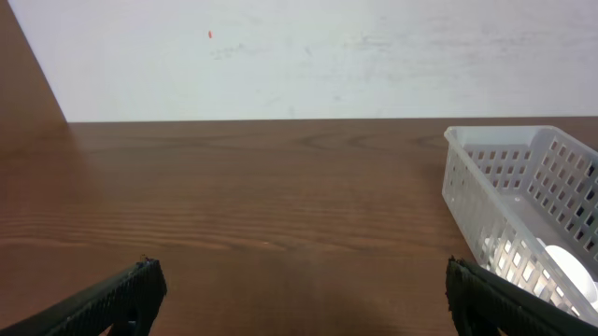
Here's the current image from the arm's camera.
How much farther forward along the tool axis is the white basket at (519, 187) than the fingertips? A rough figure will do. 10 in
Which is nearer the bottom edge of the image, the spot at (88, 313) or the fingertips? The spot at (88, 313)
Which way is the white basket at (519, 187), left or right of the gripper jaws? Right
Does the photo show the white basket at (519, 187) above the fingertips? Yes
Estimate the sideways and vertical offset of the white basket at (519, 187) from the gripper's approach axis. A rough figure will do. 11 in to the right, then 5 in down
